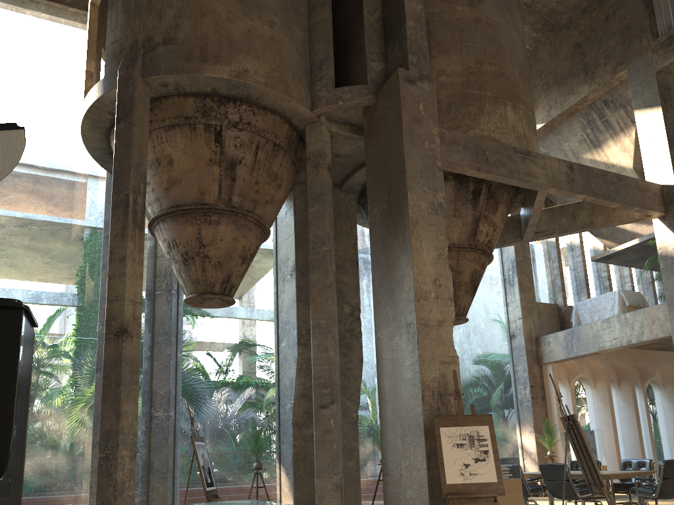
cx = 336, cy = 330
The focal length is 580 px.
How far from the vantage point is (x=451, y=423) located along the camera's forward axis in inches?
270

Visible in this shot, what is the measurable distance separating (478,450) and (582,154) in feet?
37.0

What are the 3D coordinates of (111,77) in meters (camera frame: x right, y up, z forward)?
(-3.23, 3.64, 8.29)

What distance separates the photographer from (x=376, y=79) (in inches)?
348

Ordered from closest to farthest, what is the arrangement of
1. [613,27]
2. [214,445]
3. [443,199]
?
[443,199], [613,27], [214,445]

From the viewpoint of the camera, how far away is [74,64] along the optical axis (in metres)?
25.1

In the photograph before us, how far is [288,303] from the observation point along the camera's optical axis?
36.1ft

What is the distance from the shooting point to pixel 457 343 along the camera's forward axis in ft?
190

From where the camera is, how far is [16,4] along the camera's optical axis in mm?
36291

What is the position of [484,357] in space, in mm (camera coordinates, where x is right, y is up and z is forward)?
(13566, -2468, 53341)

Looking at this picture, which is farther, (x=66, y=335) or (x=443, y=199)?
(x=66, y=335)

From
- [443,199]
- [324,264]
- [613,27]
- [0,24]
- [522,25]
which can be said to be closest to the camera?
[443,199]

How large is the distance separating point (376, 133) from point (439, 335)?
3.34m

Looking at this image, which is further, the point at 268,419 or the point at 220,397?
the point at 268,419

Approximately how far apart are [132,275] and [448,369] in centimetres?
422

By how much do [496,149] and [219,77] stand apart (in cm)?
481

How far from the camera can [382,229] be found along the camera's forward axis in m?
8.34

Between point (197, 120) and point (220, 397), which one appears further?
point (220, 397)

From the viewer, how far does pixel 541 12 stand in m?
14.1

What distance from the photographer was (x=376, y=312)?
8.36 meters

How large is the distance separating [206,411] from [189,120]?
1353 inches

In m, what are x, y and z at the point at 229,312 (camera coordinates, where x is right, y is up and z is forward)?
(-8.90, 1.54, 47.84)

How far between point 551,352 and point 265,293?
47.2 ft
